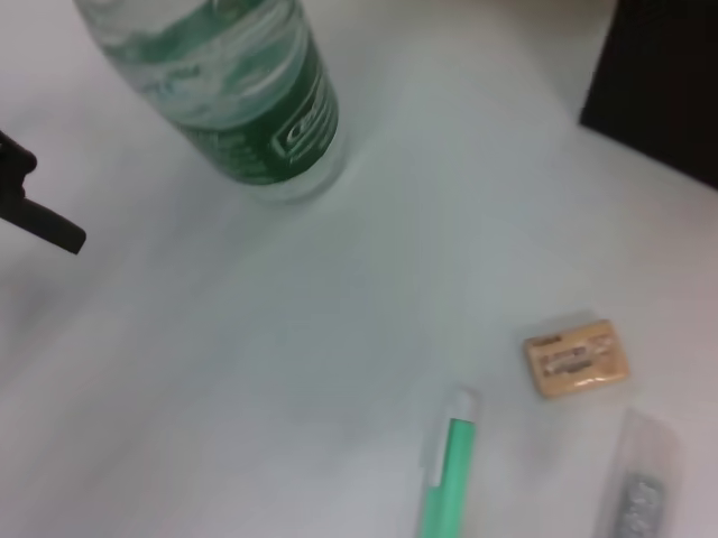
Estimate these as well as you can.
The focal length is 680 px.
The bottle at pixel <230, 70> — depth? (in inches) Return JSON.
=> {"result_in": 7.6}
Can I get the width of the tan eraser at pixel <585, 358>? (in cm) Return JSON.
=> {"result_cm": 2.2}
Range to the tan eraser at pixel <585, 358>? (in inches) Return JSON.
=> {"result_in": 9.7}
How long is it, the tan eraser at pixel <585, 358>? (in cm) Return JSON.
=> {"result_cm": 3.2}
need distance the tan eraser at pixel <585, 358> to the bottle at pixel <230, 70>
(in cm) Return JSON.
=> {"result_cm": 15.7}
